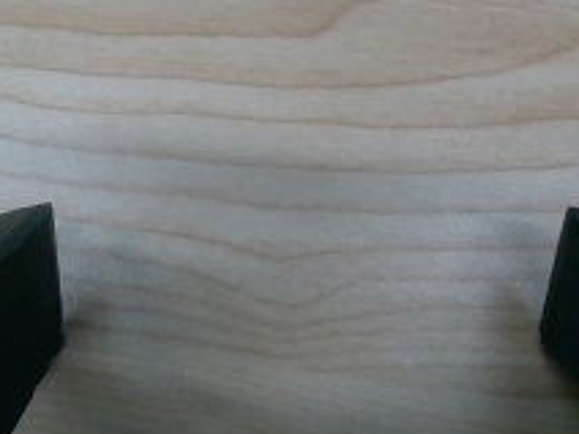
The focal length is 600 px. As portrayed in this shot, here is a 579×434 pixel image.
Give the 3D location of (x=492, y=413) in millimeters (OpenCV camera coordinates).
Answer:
(32, 31, 97)

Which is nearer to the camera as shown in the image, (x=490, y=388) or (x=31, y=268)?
(x=31, y=268)

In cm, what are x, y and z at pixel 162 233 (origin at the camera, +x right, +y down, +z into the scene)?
(-2.3, 0.3, 10.7)

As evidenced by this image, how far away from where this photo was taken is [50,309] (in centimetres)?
8.2

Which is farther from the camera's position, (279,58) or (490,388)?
(279,58)

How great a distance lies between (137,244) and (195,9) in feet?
0.192

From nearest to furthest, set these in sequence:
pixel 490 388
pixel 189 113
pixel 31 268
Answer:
pixel 31 268, pixel 490 388, pixel 189 113

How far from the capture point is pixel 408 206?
0.371 ft

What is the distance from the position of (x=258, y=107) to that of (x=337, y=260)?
3.6 centimetres

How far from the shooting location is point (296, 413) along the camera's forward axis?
3.74 inches

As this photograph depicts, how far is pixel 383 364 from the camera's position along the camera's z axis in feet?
0.327

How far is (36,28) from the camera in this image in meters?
0.128

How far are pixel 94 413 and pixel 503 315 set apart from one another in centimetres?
7.0

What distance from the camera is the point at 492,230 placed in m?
0.112

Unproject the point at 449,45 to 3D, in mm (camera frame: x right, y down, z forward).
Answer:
(34, -37, 132)

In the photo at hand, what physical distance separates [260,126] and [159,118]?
0.067 feet

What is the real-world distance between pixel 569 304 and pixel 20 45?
0.383ft

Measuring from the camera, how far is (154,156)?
0.115 meters

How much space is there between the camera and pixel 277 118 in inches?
4.73

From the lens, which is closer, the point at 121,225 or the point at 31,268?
the point at 31,268

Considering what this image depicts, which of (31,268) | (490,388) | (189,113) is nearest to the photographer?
(31,268)

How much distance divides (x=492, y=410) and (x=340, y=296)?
3.0 centimetres

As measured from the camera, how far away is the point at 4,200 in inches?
4.27
